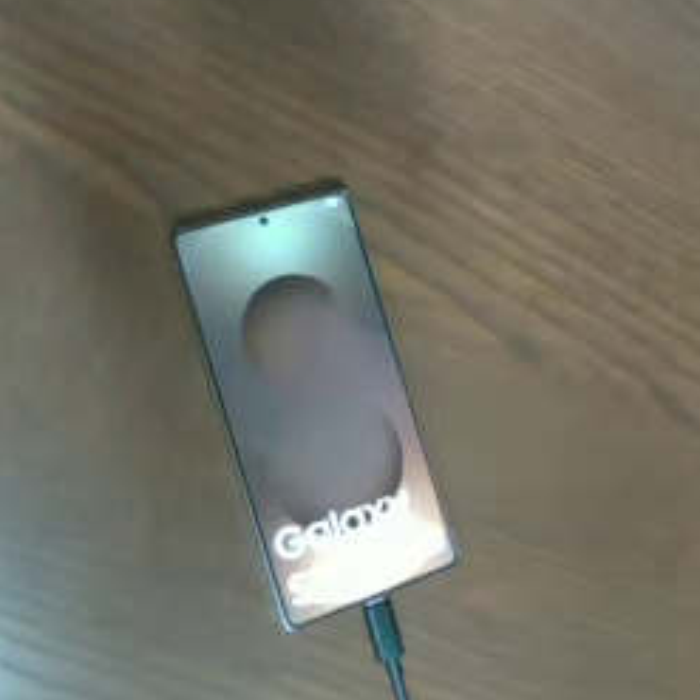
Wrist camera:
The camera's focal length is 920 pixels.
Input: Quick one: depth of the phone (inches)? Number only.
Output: 14.5
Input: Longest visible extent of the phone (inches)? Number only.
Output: 6.3
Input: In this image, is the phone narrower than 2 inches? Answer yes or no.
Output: No
